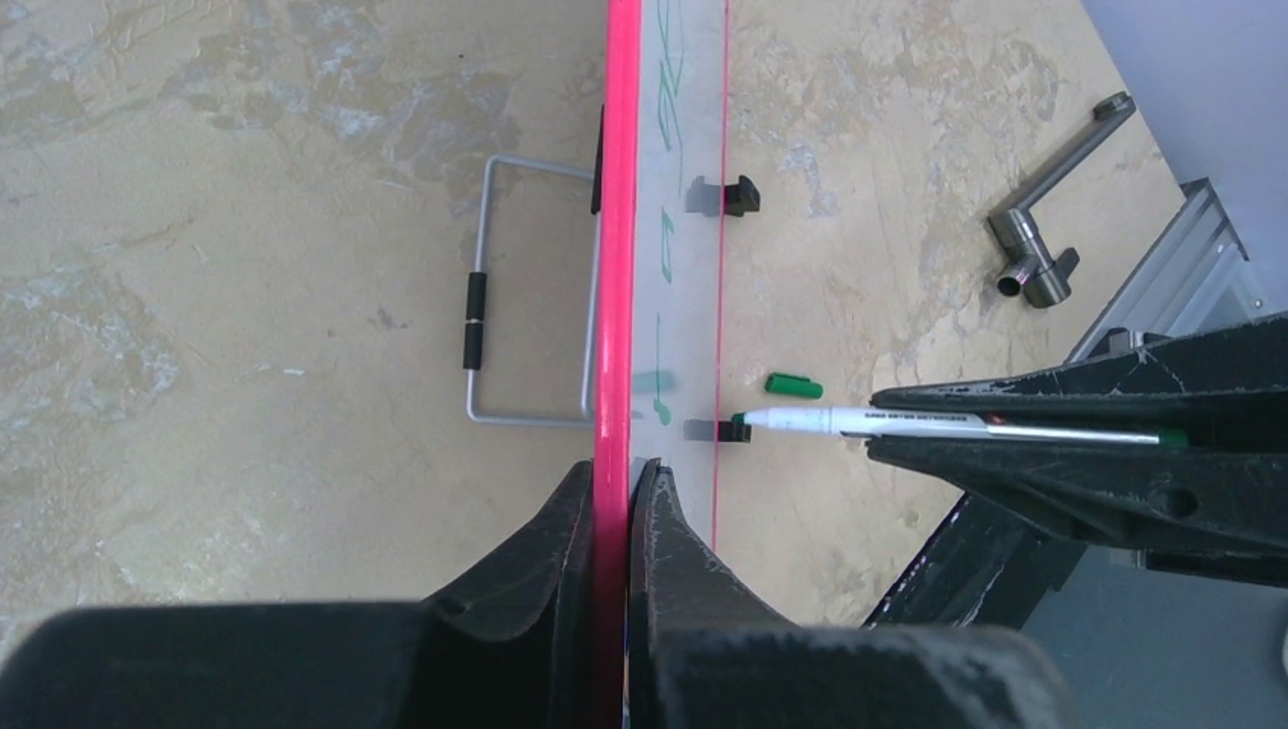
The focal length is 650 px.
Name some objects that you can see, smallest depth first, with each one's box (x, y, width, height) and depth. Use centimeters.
black plastic clip: [717, 421, 35, 22], 42.2 cm
green marker cap: [764, 372, 59, 27], 44.2 cm
metal faucet: [987, 91, 149, 217], 50.7 cm

